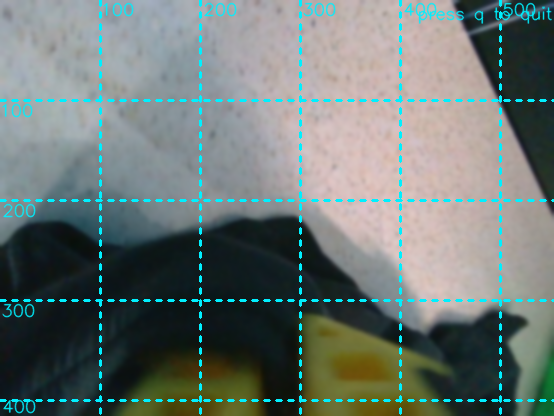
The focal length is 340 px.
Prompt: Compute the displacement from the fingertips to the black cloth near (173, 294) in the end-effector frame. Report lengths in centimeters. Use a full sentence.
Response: In the end effector's own frame, reaching the black cloth near (173, 294) takes a move of 2.7 cm to the left, 1.6 cm up and 0.4 cm back.

